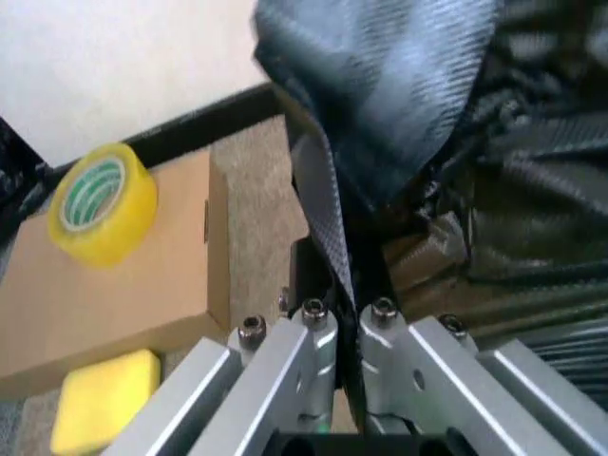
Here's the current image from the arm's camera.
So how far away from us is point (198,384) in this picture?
Roughly 7.1 centimetres
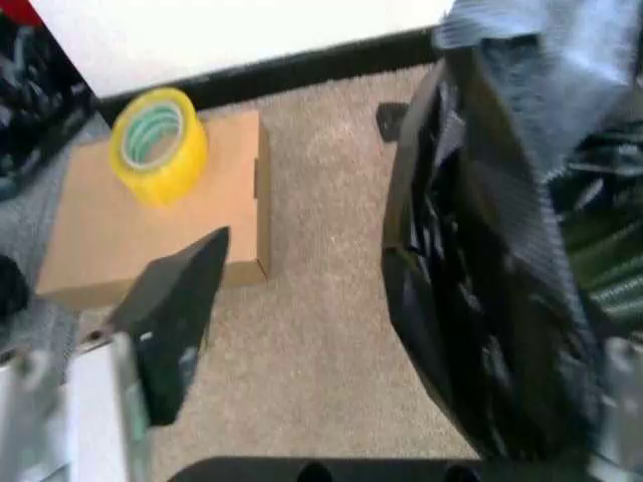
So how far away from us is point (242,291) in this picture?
Roughly 44.2 centimetres
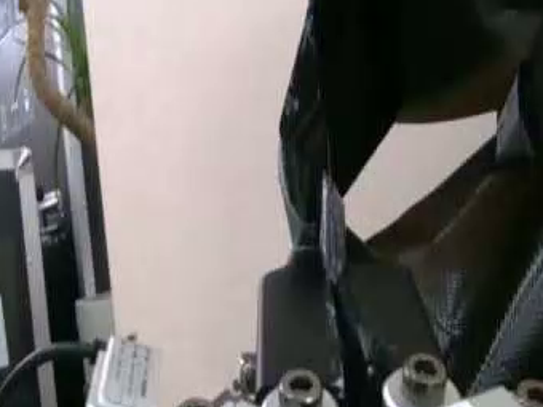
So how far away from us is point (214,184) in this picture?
Roughly 54.2 centimetres
